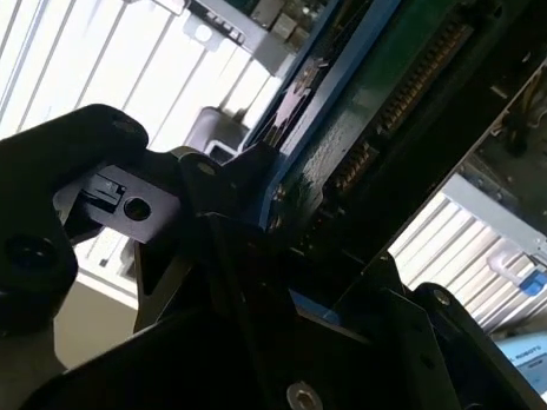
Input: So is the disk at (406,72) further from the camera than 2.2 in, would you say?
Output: Yes
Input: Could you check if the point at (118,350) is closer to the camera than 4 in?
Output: Yes
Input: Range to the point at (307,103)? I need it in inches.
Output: 6.0
